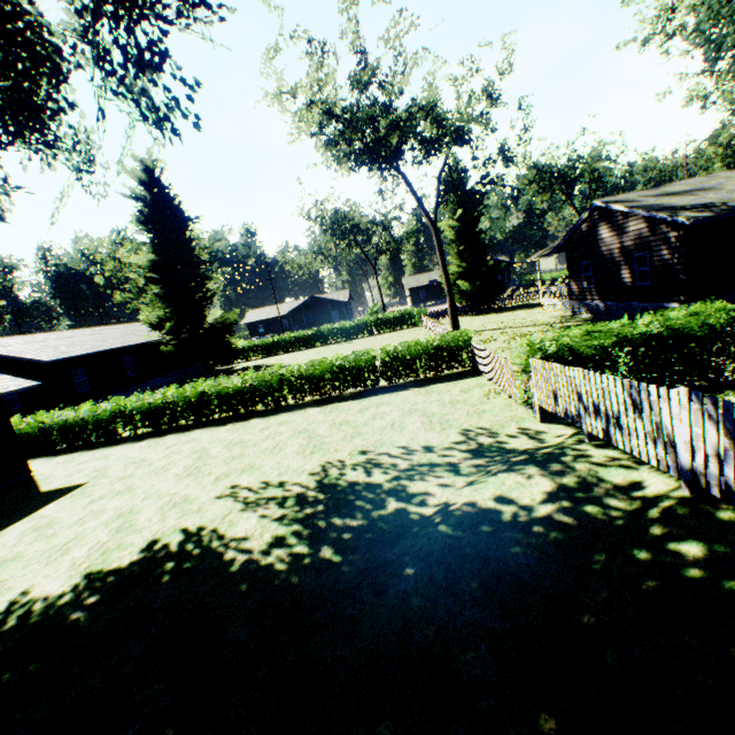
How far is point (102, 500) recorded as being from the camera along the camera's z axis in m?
11.0

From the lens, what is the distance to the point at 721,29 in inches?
572

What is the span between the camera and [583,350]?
30.7 feet

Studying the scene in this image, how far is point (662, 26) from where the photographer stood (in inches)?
1141

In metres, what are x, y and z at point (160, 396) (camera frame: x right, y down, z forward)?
(-9.99, 1.41, 17.72)

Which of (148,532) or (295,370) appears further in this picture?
(295,370)

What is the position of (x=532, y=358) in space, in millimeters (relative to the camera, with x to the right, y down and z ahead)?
(4187, -219, 9336)

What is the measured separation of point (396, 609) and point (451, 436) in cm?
605

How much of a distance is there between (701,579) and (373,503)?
524 cm

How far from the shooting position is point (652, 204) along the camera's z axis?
55.9ft

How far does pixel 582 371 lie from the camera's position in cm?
694

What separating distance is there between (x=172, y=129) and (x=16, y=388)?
1183cm

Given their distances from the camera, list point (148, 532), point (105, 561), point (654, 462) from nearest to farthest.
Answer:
1. point (654, 462)
2. point (105, 561)
3. point (148, 532)

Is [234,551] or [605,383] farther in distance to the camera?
[234,551]

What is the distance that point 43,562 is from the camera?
817cm

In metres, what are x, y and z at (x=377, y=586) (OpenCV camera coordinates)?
(0.13, 3.00, 5.04)

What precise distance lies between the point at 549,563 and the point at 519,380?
6472 millimetres

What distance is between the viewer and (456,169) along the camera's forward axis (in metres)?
28.6

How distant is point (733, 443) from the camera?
397 cm

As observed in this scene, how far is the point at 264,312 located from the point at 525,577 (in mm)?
74356

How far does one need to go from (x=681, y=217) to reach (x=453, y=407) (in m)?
12.3

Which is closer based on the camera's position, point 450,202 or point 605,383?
point 605,383

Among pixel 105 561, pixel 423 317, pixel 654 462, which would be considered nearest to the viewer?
pixel 654 462
